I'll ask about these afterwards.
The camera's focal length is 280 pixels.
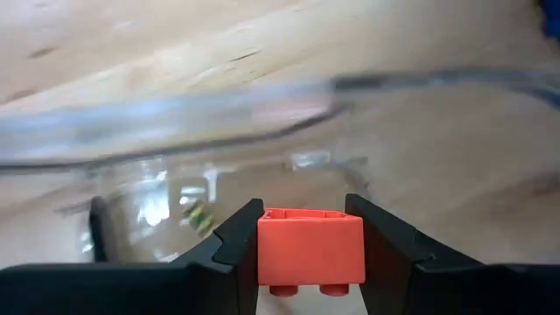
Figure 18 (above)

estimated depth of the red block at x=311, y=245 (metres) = 0.08
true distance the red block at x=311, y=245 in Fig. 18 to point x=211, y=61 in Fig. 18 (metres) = 0.11
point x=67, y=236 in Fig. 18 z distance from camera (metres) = 0.14
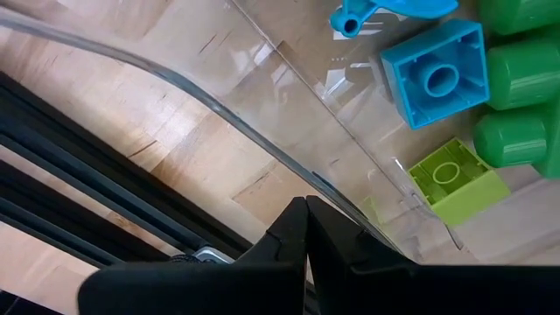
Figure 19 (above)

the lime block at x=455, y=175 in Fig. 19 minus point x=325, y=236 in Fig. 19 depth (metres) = 0.07
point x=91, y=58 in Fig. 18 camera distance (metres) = 0.14
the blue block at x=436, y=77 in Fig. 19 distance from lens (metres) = 0.12
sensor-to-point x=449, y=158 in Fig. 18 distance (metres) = 0.15
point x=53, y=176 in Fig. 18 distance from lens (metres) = 0.14
